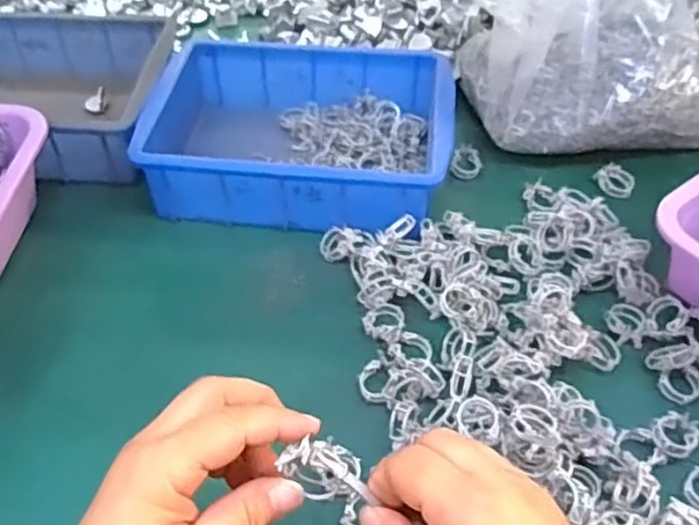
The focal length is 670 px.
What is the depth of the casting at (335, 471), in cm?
29.3
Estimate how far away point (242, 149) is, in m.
0.542
